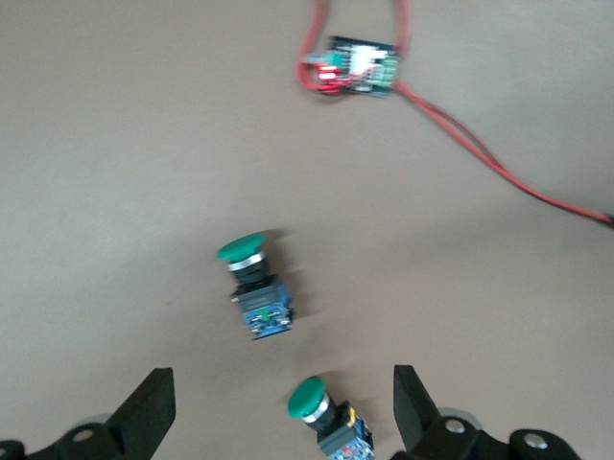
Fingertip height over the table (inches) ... 6
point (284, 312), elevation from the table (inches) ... 1
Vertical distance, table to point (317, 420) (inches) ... 1
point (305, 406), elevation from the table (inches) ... 1
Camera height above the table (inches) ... 12
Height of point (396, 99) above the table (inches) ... 0
